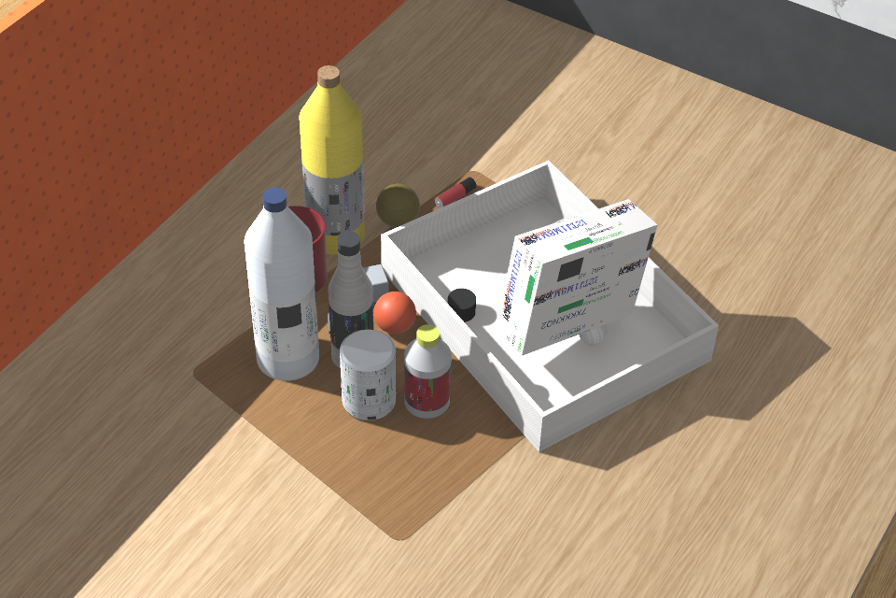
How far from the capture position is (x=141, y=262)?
2320 mm

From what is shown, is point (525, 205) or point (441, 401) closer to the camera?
point (441, 401)

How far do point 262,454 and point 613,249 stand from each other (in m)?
0.543

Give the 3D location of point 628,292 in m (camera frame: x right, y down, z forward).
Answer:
(0.252, -0.008, 2.180)

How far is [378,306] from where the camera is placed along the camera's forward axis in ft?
7.222

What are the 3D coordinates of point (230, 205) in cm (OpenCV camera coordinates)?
(-33.6, -14.5, 240.7)

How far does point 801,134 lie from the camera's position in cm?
254.7

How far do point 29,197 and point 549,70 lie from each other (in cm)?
92.0

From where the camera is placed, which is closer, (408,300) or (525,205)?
(408,300)

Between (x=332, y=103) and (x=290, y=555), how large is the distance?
2.037 ft

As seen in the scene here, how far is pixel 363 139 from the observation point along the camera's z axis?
2.516m

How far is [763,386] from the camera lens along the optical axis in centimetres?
218.0

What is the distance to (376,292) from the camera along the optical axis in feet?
7.409

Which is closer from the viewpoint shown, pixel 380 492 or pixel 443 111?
pixel 380 492

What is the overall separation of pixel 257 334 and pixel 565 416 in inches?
17.02

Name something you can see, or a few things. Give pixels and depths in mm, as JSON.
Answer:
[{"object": "can", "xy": [368, 374], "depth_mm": 2048}]

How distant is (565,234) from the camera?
2073 mm

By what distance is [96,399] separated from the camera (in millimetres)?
2140
